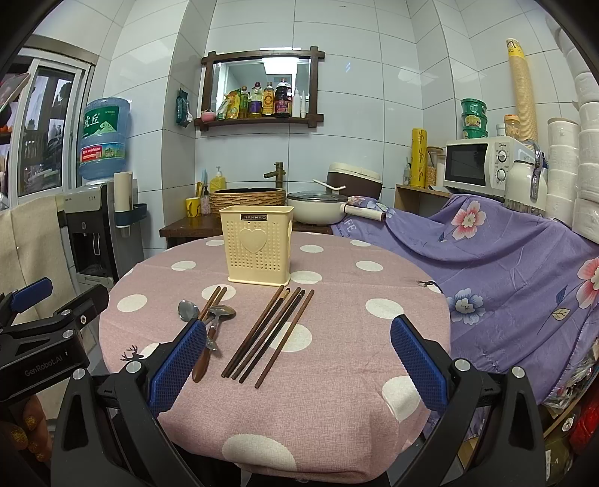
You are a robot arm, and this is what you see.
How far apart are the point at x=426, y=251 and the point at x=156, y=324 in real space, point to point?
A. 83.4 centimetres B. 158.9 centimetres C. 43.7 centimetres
A. 83.4 centimetres
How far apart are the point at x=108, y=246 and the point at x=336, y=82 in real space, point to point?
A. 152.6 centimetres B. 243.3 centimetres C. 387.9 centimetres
A. 152.6 centimetres
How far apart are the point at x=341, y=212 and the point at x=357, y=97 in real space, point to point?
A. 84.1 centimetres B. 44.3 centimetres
A. 84.1 centimetres
